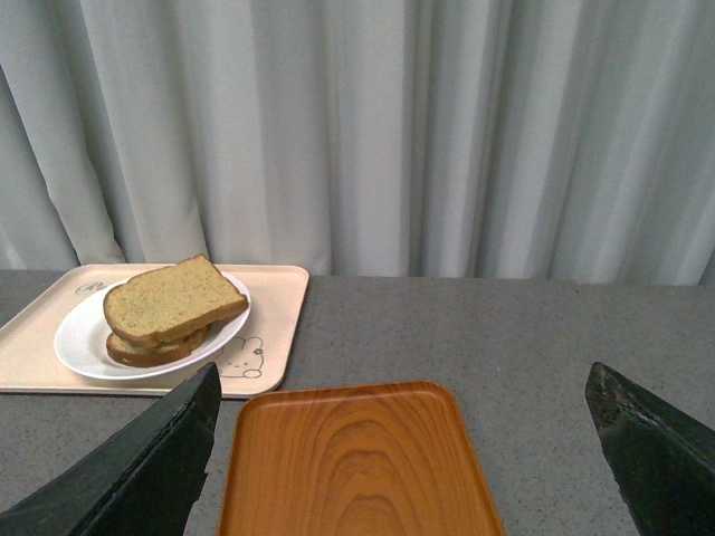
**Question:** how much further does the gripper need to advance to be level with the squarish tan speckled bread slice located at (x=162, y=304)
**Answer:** 33.1 cm.

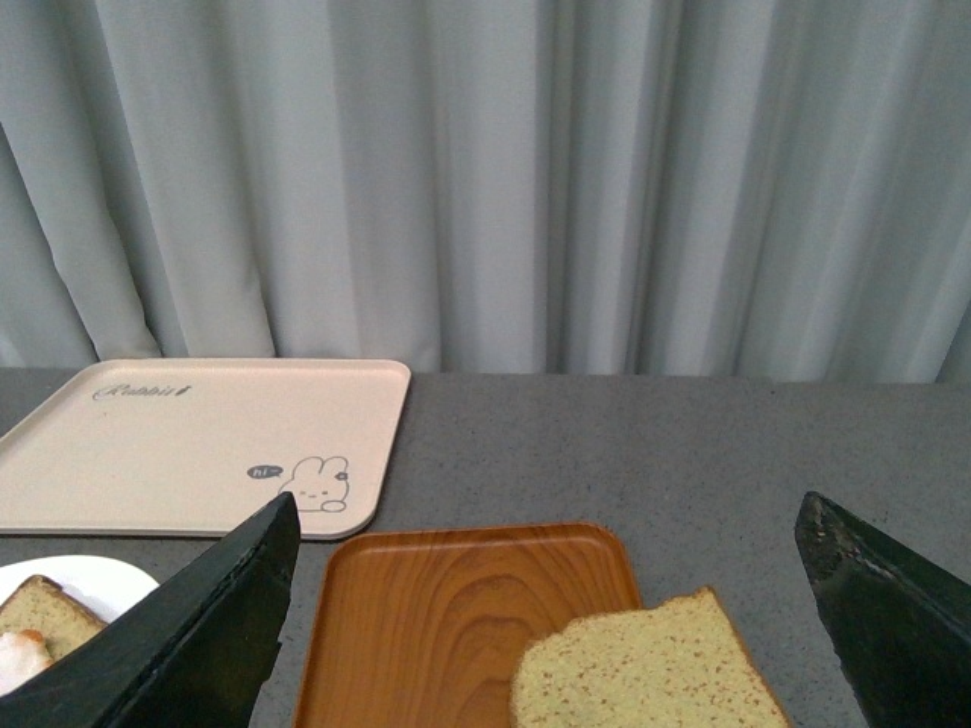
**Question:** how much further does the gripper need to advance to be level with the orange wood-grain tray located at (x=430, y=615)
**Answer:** 19.4 cm.

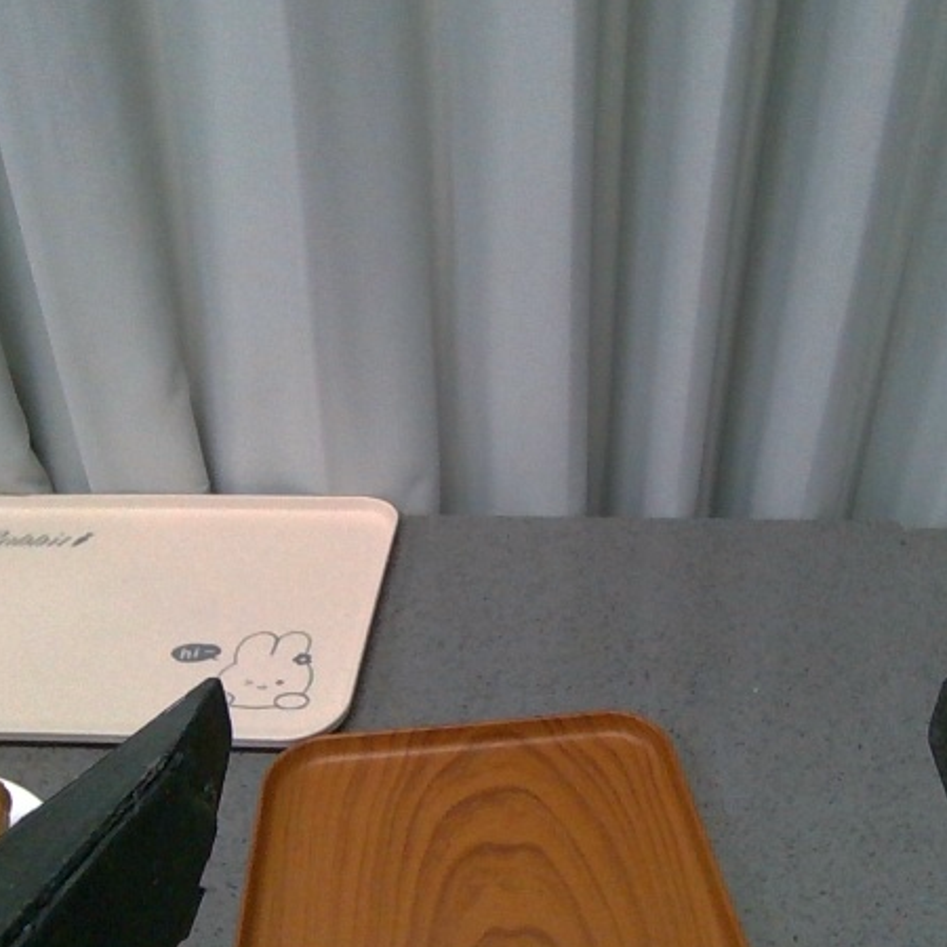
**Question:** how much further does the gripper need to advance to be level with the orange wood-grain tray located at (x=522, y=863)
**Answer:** 18.5 cm.

